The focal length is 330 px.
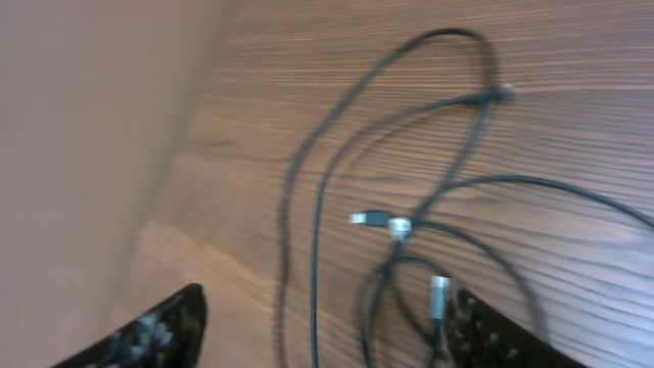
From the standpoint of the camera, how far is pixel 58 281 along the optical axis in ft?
1.259

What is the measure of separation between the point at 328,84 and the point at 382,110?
3.00 inches

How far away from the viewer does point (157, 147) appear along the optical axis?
0.446 m

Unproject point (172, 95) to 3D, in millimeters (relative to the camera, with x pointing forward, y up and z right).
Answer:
(450, 121, -213)

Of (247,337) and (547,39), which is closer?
(547,39)

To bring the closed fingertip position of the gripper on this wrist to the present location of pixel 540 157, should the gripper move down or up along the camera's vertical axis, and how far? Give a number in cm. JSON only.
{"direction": "up", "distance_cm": 5.2}

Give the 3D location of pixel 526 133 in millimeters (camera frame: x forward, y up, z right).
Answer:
(235, 36, 142)

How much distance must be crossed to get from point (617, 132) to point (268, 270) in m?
0.286

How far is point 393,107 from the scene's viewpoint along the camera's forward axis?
0.977ft

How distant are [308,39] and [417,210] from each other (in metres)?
0.248

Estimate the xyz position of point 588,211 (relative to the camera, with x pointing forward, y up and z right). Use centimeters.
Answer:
(20.3, -1.6, 16.1)

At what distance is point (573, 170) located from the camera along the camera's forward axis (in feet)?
0.701

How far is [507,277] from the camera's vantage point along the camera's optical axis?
0.214m

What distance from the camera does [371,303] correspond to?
0.834ft

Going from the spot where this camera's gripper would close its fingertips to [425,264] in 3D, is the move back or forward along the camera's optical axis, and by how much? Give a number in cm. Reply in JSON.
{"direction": "forward", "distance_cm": 14.7}

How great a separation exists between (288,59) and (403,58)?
0.147m

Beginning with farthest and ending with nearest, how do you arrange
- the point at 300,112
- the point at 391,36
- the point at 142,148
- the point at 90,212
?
the point at 142,148 > the point at 90,212 > the point at 300,112 > the point at 391,36

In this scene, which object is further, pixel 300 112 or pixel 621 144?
pixel 300 112

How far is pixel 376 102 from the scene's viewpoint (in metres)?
0.310

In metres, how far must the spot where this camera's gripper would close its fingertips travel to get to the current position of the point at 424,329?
0.165

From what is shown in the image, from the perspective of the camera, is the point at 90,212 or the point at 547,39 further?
the point at 90,212

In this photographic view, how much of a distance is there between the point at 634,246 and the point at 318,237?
21.4 centimetres

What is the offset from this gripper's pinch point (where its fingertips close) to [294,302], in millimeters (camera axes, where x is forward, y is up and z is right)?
(194, -69, -28)

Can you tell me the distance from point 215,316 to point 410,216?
219mm

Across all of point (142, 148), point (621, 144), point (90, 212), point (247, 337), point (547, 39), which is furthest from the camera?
point (142, 148)

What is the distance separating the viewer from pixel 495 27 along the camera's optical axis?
272mm

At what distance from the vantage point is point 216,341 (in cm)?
32.1
